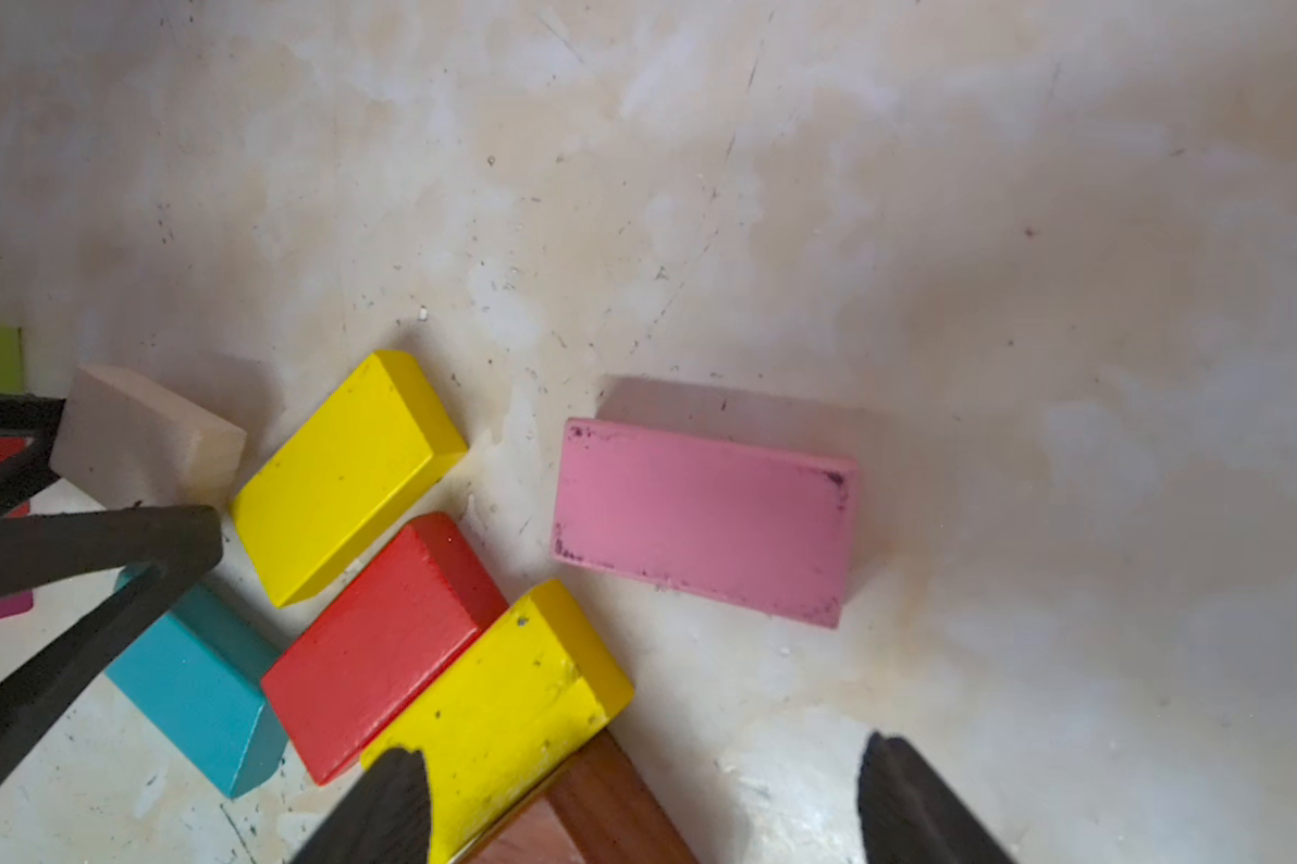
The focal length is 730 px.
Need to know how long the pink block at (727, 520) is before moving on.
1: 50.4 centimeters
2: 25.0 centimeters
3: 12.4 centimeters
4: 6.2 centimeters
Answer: 4
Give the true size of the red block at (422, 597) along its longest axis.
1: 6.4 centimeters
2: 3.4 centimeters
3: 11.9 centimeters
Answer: 1
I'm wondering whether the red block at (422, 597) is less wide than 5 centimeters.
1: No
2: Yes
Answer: 2
